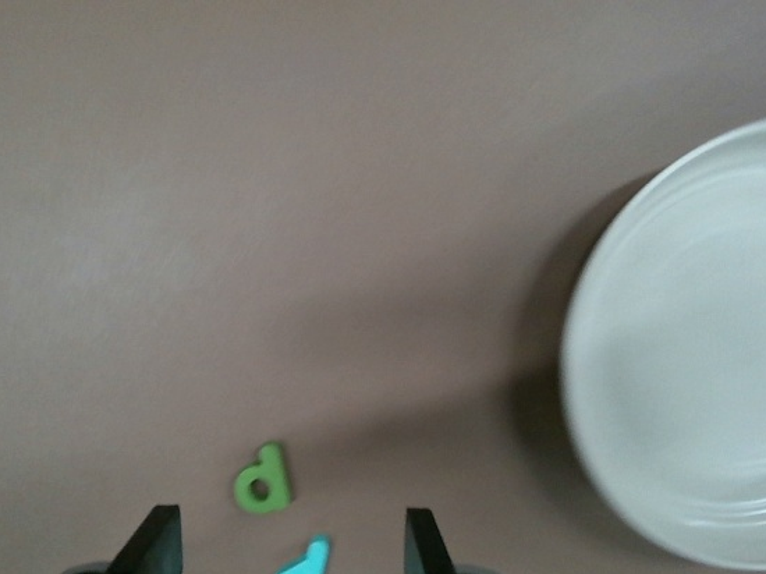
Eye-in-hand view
In the photo, the plate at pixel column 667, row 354 is found to the right of the gripper.
From the wrist cam's viewpoint, getting the tool on the plate means going up.
Measured along the approach axis, the fingertips are short of the plate by 9.1 centimetres.
